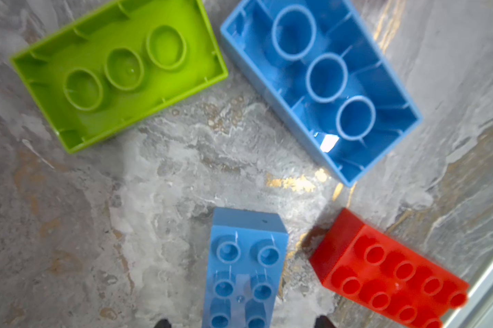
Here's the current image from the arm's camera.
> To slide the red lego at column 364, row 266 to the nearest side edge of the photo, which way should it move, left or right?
right
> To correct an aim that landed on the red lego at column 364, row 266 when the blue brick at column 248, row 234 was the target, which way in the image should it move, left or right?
left
